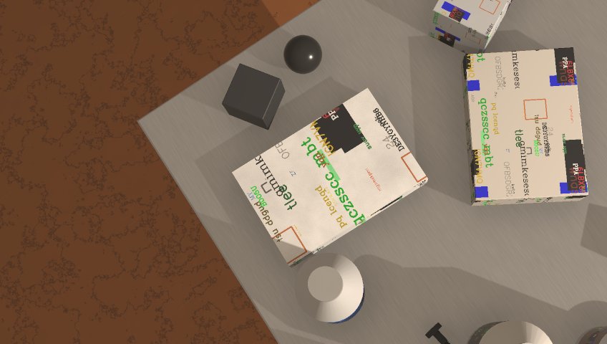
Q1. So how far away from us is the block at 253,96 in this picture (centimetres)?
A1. roughly 89.5 cm

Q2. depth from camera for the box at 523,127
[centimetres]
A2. roughly 87.3 cm

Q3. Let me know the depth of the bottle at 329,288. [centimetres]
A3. roughly 71.9 cm

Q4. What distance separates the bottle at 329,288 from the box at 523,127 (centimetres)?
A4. roughly 29.6 cm

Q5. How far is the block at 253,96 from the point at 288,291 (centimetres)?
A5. roughly 21.2 cm

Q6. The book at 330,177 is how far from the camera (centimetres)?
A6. roughly 89.4 cm

